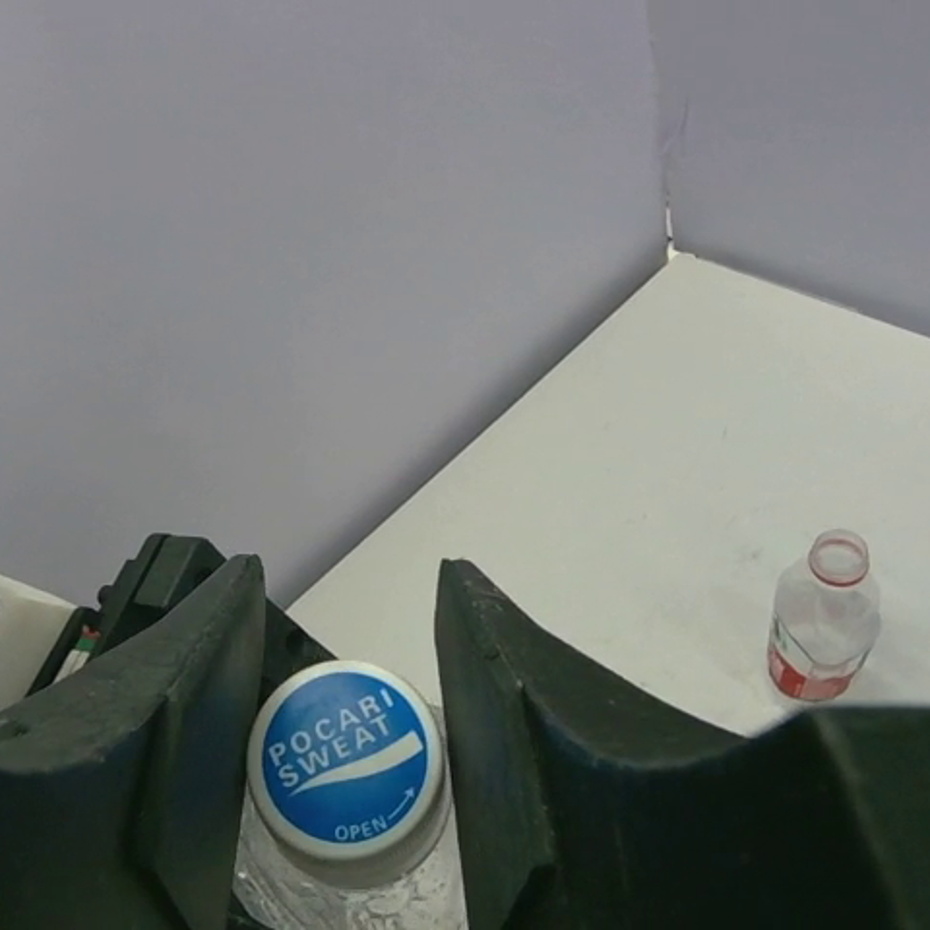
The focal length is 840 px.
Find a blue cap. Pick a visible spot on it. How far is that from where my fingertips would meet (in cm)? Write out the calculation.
Where the fingertips would meet: pixel (346, 567), depth ≈ 14.9 cm
Blue cap: pixel (343, 770), depth ≈ 12.2 cm
Ahead = object depth - fingertip depth = 12.2 - 14.9 = -2.7 cm
Right of the fingertips ≈ 0.0 cm
Down from the fingertips ≈ 2.6 cm
Distance = √(ahead² + right² + down²) = √((-2.7)² + 0.0² + 2.6²) = 3.7 cm
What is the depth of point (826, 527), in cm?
67.9
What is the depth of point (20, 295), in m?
0.526
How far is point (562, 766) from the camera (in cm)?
6.3
